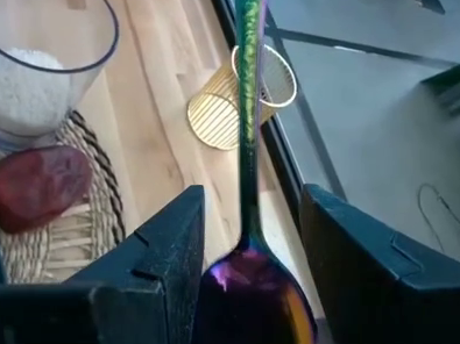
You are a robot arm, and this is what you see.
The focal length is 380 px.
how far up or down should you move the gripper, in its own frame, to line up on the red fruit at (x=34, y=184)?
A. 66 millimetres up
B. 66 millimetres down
B. 66 millimetres down

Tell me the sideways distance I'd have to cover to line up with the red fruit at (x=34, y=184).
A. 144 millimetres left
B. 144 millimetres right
A. 144 millimetres left

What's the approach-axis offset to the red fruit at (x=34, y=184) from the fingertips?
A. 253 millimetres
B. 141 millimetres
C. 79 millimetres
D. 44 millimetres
B. 141 millimetres

